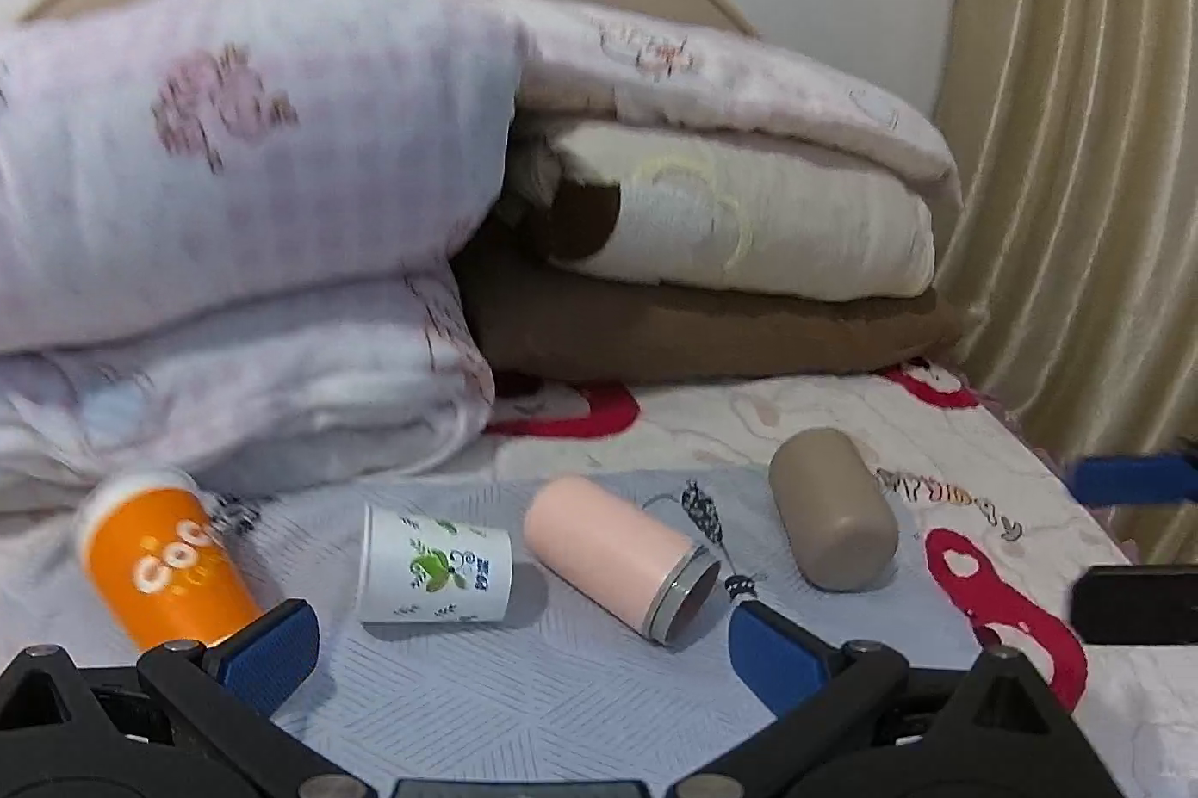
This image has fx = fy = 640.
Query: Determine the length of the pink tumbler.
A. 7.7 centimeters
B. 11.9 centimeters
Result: B
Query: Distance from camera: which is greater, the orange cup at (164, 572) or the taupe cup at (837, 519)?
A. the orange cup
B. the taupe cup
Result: B
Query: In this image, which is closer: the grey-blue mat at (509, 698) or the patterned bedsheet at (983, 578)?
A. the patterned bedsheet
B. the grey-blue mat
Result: B
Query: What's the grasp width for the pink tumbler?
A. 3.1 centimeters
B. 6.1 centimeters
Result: B
